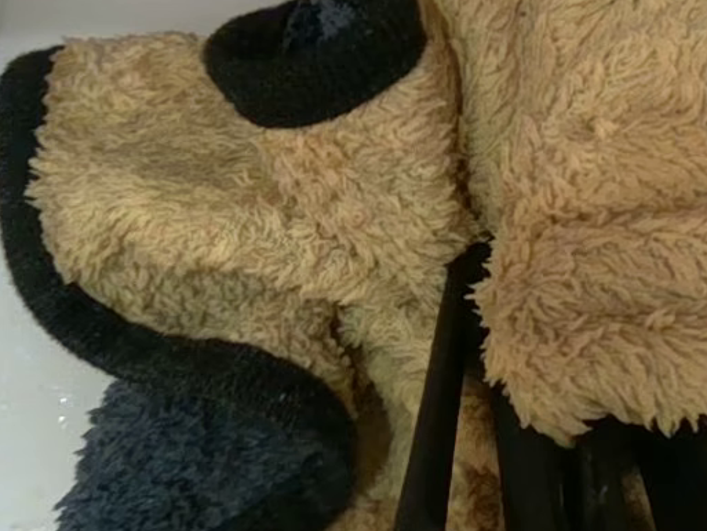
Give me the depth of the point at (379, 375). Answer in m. Somewhere near 0.142 m.
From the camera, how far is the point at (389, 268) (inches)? Looks like 5.5 in.
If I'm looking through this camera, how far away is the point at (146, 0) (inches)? About 8.1 in.
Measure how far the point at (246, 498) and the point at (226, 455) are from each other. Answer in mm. Approximately 8 mm.
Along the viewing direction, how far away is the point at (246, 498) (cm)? Looks like 12.7 cm.
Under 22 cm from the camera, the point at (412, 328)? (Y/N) Y
